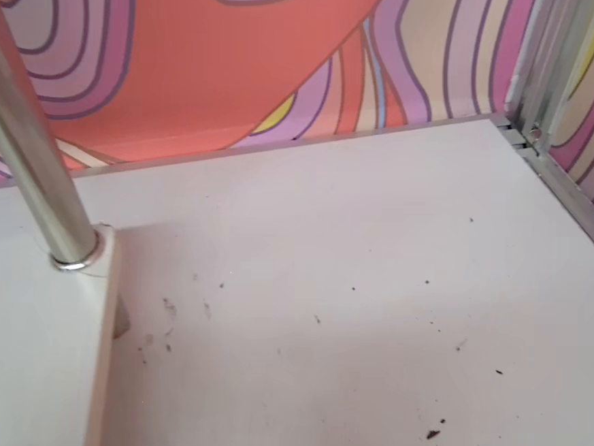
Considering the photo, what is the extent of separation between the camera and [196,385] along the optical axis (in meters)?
0.267

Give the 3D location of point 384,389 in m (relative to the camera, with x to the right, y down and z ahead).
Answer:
(0.049, 0.089, 0.263)

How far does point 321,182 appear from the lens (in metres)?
0.391

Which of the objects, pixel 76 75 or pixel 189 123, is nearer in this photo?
pixel 76 75

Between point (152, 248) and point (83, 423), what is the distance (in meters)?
0.173

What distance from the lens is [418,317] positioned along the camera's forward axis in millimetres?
296

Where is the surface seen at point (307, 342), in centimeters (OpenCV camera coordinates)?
(0.5, 7.0, 28.5)

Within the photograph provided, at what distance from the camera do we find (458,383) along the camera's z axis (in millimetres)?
265

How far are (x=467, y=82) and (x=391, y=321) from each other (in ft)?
0.885

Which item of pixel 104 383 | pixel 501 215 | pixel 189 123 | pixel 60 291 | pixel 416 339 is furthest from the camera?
pixel 189 123

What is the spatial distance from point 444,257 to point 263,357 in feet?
0.476

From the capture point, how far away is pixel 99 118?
42.0cm

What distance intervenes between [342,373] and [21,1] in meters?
0.358

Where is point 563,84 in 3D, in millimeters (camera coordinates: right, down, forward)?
(243, -119, 439)

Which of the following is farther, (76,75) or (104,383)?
(76,75)

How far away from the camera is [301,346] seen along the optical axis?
0.932 feet

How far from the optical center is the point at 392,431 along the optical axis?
0.247 meters

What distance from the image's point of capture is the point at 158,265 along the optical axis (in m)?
0.333

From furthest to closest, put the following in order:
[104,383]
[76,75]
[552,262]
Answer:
[76,75]
[552,262]
[104,383]

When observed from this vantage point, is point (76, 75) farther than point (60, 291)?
Yes

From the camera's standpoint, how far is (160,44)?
15.33 inches

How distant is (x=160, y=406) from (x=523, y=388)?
0.205 m

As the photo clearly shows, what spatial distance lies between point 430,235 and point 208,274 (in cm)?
16.5
